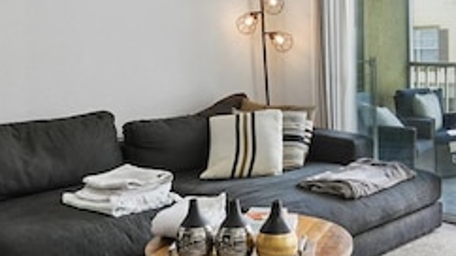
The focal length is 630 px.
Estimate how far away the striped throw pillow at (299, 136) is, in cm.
402.3
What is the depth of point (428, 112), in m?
4.277
